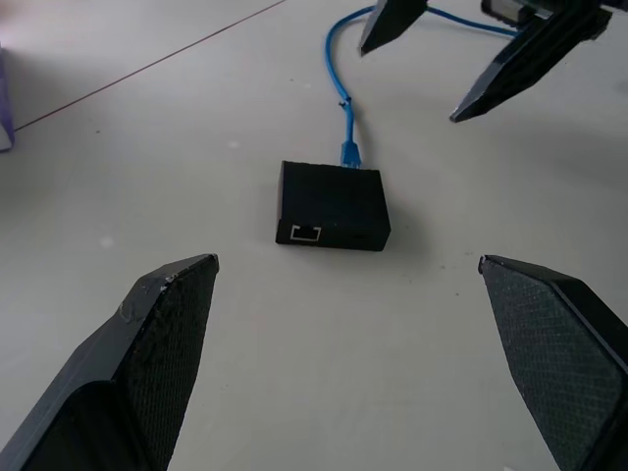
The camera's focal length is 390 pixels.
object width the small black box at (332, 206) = 0.06 m
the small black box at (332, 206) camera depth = 0.21 m
